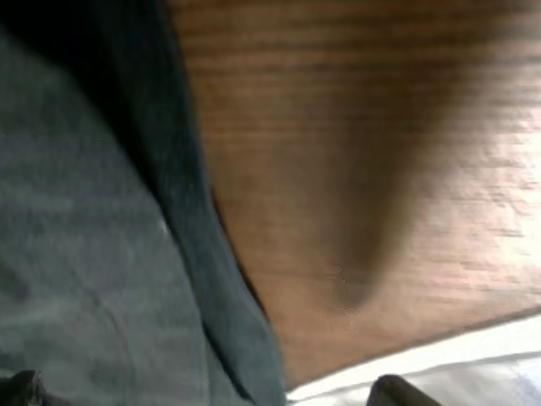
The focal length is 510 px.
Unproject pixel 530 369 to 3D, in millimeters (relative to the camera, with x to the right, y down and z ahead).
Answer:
(46, 30, 95)

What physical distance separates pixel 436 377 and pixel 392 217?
0.043 m

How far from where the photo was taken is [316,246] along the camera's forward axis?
92 mm

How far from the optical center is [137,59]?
0.072 meters

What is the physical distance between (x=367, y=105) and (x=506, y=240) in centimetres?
3.2

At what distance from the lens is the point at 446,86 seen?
0.066 meters

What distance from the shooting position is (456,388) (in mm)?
104

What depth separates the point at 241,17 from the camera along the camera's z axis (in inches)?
2.54

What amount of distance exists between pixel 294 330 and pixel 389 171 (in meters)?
0.051

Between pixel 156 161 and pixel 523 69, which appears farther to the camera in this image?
pixel 156 161

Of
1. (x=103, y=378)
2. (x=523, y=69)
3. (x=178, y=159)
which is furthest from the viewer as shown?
(x=103, y=378)

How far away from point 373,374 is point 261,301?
3.2 centimetres

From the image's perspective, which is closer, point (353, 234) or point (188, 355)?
point (353, 234)

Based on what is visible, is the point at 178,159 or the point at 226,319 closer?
the point at 178,159

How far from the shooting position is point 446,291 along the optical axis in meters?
0.093

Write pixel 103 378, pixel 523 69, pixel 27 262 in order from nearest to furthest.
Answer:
pixel 523 69 < pixel 27 262 < pixel 103 378

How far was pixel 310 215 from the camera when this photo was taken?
8.7 cm

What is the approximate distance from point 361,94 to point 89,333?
93 millimetres

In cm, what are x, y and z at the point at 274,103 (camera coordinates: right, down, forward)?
(0.0, -1.4, 7.3)

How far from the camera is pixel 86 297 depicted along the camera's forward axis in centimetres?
11.3

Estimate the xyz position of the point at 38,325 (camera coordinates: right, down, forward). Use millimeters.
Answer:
(-62, 33, 127)

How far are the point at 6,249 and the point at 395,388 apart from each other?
0.277 feet

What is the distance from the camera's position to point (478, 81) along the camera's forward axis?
2.55 inches
